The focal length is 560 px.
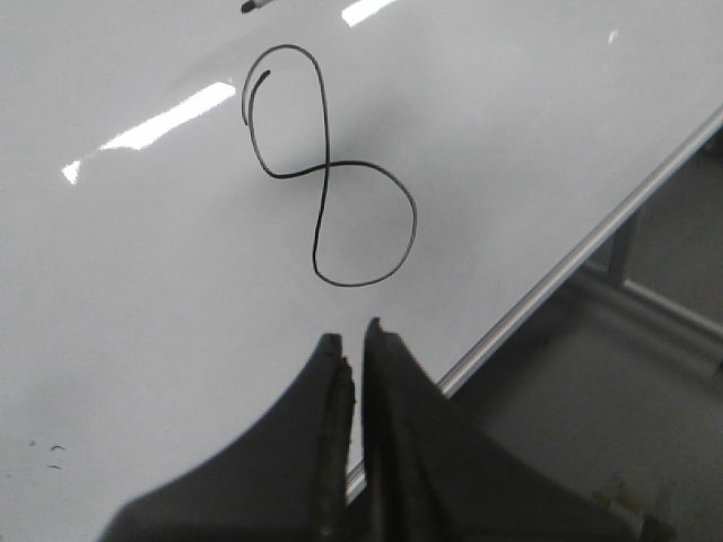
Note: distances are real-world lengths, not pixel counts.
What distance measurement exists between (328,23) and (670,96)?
355 mm

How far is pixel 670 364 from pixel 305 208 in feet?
3.71

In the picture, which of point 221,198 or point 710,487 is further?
point 710,487

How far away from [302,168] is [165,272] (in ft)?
0.37

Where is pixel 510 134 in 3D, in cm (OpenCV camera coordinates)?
(12.0, -9.2, 45.4)

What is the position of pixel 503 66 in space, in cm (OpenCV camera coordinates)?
(11.3, -14.7, 45.0)

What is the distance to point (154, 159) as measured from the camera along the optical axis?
0.33 m

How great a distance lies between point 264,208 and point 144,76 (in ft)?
0.34

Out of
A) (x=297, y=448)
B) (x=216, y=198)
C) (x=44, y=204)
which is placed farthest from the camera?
(x=216, y=198)

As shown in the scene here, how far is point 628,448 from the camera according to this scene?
3.653ft

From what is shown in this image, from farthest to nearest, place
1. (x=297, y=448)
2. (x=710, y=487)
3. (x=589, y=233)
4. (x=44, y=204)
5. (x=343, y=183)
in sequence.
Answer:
(x=710, y=487) → (x=589, y=233) → (x=343, y=183) → (x=44, y=204) → (x=297, y=448)

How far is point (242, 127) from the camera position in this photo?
359 millimetres

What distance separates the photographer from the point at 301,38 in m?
0.38

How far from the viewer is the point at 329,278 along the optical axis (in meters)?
0.39

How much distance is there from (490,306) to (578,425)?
837 mm

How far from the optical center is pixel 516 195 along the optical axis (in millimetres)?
460

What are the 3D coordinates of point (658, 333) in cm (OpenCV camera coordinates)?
(66.5, 19.2, 126.3)

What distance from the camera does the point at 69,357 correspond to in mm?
315

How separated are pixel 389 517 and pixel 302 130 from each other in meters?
0.33

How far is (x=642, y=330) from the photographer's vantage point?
127.4 centimetres

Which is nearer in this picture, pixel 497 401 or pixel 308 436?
pixel 308 436

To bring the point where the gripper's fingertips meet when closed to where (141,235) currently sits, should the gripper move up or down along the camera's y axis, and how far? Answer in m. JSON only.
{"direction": "up", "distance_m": 0.041}

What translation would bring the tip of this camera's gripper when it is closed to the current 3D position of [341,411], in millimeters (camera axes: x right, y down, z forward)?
(-3, -9, -35)

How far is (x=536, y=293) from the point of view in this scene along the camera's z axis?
484 mm

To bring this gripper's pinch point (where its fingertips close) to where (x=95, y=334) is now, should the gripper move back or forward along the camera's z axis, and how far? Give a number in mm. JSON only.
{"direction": "forward", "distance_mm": 205}

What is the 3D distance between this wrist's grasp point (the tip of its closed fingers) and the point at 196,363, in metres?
0.26

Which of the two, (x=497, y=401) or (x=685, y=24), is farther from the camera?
(x=497, y=401)
